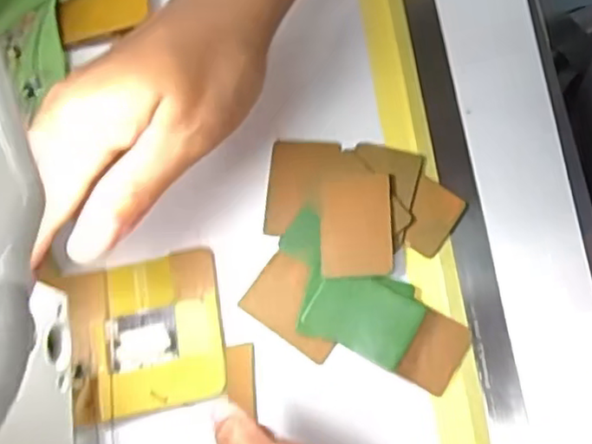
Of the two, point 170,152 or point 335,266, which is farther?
point 335,266

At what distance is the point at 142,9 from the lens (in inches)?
14.05

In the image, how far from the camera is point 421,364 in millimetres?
287

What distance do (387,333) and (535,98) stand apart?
14.2 cm

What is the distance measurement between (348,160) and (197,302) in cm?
10.1

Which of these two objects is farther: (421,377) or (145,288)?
(145,288)

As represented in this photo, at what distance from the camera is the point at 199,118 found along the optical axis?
0.254m

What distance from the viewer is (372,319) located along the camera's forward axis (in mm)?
288

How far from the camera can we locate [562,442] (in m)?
0.271

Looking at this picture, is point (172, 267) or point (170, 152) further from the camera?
point (172, 267)

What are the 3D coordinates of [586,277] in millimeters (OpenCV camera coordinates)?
(146, 28, 289)

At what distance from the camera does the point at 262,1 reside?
0.275 meters

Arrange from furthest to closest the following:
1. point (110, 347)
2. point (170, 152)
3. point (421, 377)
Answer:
point (110, 347), point (421, 377), point (170, 152)

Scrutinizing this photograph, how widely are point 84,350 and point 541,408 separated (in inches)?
8.66

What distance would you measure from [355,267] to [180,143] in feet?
0.331

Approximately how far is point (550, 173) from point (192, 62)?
0.179 metres

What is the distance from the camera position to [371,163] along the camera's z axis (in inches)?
12.22

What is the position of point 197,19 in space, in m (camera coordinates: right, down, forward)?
(-0.039, -0.084, 0.264)

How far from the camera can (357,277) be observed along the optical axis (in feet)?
0.972

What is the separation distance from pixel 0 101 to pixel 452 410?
0.216 m

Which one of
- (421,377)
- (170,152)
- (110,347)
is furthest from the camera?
(110,347)

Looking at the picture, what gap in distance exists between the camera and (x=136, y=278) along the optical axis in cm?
32.4

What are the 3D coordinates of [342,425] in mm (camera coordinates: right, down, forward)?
(23, 93, 284)
